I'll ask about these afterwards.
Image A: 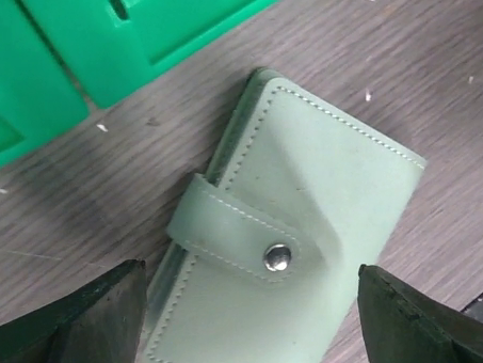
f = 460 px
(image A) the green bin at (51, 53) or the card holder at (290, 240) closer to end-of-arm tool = card holder
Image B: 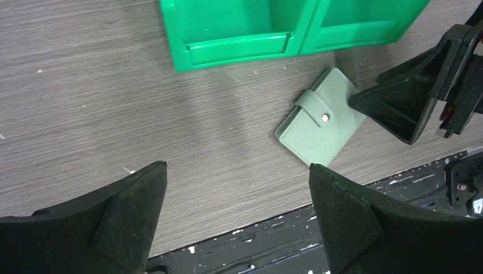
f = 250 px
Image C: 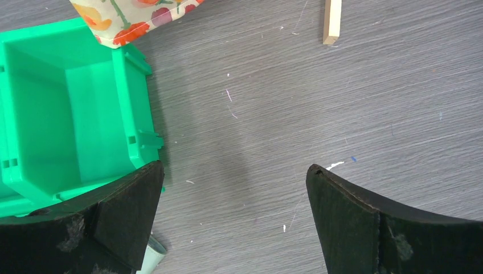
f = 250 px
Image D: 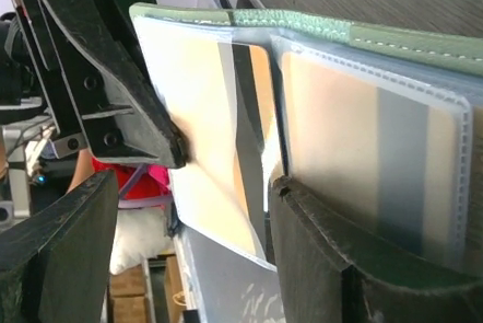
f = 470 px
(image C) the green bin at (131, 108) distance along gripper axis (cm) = 8.2
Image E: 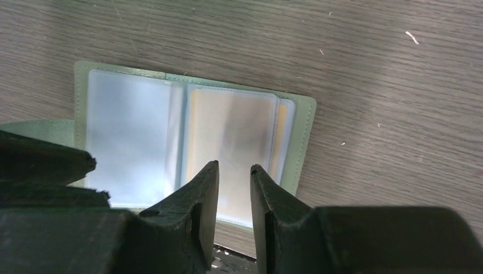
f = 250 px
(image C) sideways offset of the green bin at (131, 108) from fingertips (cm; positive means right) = -9.3
